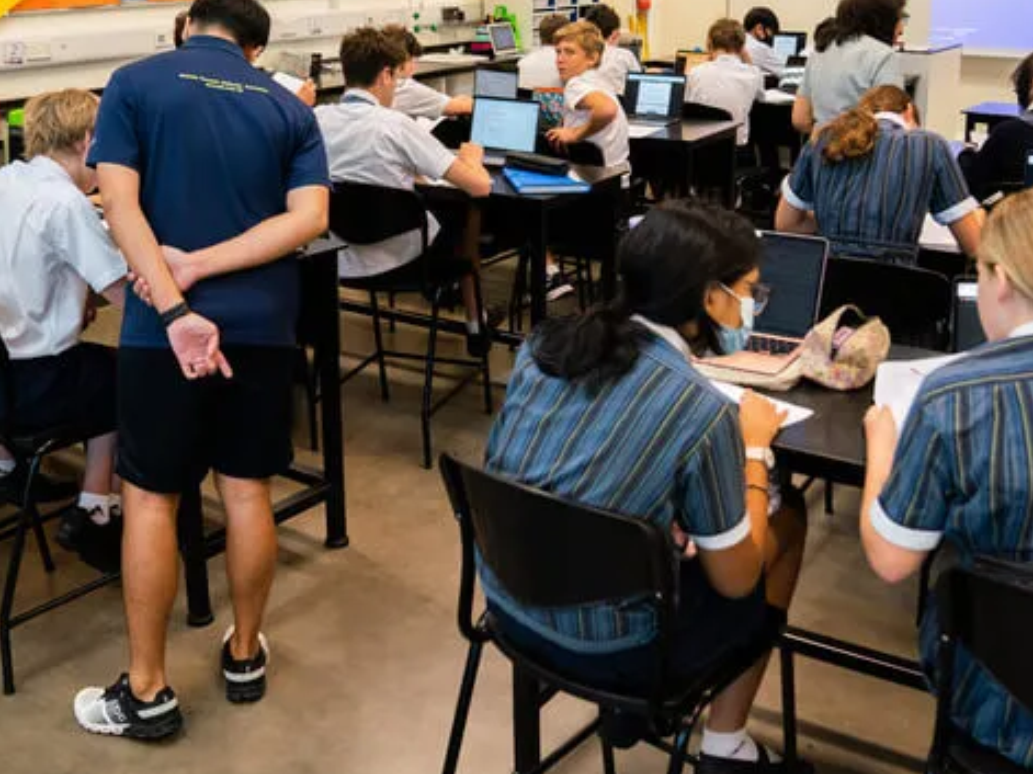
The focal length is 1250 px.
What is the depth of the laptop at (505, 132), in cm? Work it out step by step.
Opposite edges: (470, 128), (539, 128)
Real span: about 27.1 cm
Apparent span = 539 - 470 = 69 px
Depth = focal length * real span / apparent span = 1250 * 27.1 / 69 = 490.9 cm
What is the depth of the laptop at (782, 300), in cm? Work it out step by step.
Opposite edges: (790, 233), (775, 355)
Real span: about 25.2 cm
Apparent span = sqrt((790 - 775)^2 + (355 - 233)^2) = 123 px
Depth = focal length * real span / apparent span = 1250 * 25.2 / 123 = 256.1 cm
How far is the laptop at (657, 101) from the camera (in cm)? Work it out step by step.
Opposite edges: (622, 97), (684, 97)
Real span: about 30.2 cm
Apparent span = 684 - 622 = 62 px
Depth = focal length * real span / apparent span = 1250 * 30.2 / 62 = 608.9 cm
